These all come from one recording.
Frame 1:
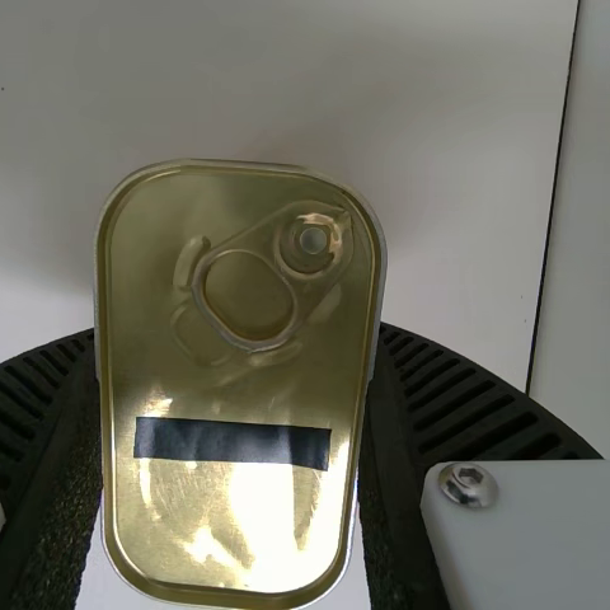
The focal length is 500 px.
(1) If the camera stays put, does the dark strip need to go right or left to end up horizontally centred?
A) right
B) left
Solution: A)
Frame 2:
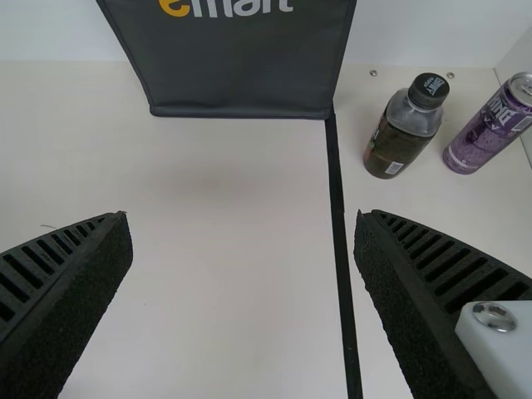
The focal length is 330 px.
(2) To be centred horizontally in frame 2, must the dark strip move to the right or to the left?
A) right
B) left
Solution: B)
